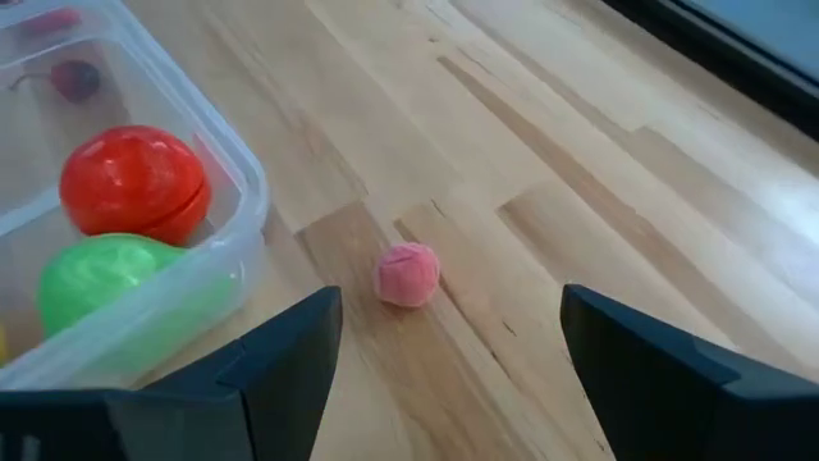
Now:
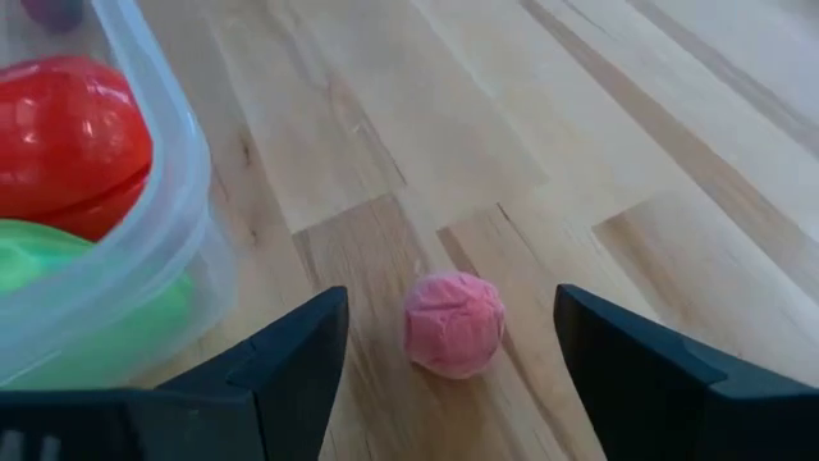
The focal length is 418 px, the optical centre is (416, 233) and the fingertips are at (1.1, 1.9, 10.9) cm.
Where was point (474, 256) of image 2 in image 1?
[418, 234]
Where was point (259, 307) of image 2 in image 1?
[276, 285]
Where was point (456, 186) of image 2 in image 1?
[402, 190]
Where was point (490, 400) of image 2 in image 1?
[435, 316]
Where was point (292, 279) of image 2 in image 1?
[296, 264]
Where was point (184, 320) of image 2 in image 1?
[226, 300]
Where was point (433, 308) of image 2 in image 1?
[395, 262]
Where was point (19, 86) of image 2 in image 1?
[103, 152]
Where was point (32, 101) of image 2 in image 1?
[112, 160]
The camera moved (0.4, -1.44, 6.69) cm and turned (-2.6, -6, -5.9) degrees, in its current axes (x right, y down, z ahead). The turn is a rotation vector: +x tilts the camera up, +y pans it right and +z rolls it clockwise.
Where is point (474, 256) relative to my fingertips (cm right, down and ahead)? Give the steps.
Match in image 1: (418, 234)
Lens distortion: small
Corrected for the turn = (418, 234) rotated by (2.6, 6, 5.9) degrees = (463, 217)
Shift in y = 217 - 256 = -39 px
Pixels from centre = 217 - 233 = -16 px
Depth = (focal length * move down - pixels from centre * move ahead) / shift = (418 * (-1.44) - (-16) * 6.69) / (-39) = (-601.92 - (-107.04)) / (-39) = -494.88 / (-39) = 12.7 cm
Right of the camera = (x - centre x) * depth / focal length = (474 - 416) * 12.7 / 418 = 1.8 cm
Down from the camera = (y - centre y) * depth / focal length = (256 - 233) * 12.7 / 418 = 0.7 cm
Offset = (right, down, depth) - fingertips = (1.8, 0.7, 12.7) - (1.1, 1.9, 10.9) = (0.7, -1.2, 1.8) cm
Between the fingers? no
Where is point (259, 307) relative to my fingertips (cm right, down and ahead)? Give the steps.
Match in image 1: (276, 285)
Lens distortion: small
Corrected for the turn = (276, 285) rotated by (2.6, 6, 5.9) degrees = (320, 253)
Shift in x = 320 - 259 = 61 px
Pixels from centre = 320 - 416 = -96 px
Depth = (focal length * move right - pixels from centre * move ahead) / shift = (418 * 0.4 - (-96) * 6.69) / 61 = (167.2 - (-642.24)) / 61 = 809.44 / 61 = 13.3 cm
Right of the camera = (x - centre x) * depth / focal length = (259 - 416) * 13.3 / 418 = -5.0 cm
Down from the camera = (y - centre y) * depth / focal length = (307 - 233) * 13.3 / 418 = 2.4 cm
Offset = (right, down, depth) - fingertips = (-5.0, 2.4, 13.3) - (1.1, 1.9, 10.9) = (-6.1, 0.5, 2.4) cm
Between the fingers? no
